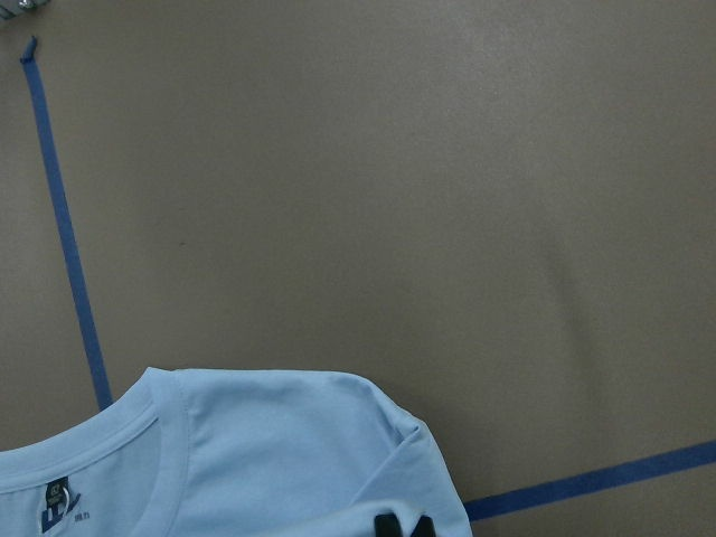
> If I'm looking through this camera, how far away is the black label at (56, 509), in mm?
~309 millimeters
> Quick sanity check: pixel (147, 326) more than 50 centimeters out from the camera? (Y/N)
N
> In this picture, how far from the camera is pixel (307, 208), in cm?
~30.0 centimeters
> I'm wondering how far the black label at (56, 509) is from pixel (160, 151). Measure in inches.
~8.9 inches
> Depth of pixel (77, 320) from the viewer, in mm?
~322 millimeters
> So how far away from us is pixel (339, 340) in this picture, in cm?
~28.9 centimeters
